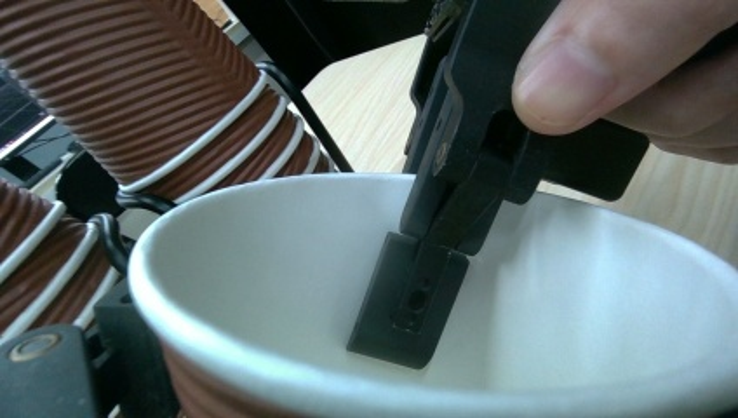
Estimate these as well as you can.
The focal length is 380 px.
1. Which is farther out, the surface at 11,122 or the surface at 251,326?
the surface at 11,122
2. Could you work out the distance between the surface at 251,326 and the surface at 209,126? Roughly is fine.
approx. 10 centimeters
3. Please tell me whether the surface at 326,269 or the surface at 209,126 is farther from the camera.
the surface at 209,126
